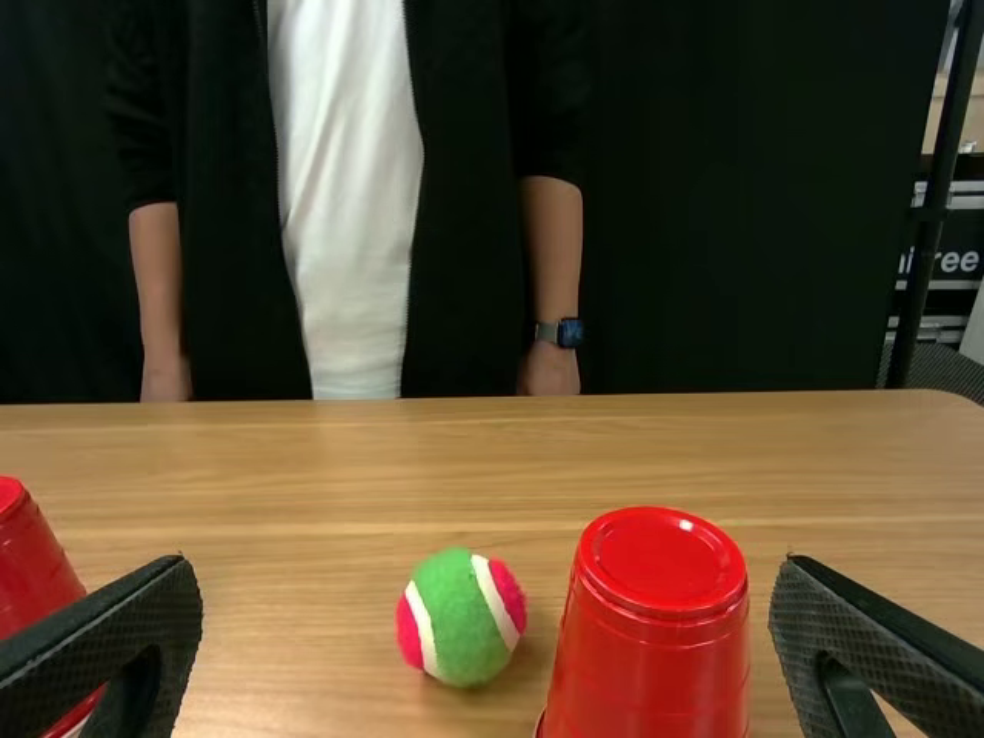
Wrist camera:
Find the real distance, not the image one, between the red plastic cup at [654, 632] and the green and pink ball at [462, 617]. The distance is about 11.0 centimeters.
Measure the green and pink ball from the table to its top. I'd say 6.2 centimeters.
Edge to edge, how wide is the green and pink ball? I'd say 6.1 centimeters.
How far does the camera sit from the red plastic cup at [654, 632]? It's about 19.7 centimeters away.
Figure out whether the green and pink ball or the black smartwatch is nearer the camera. I'd say the green and pink ball.
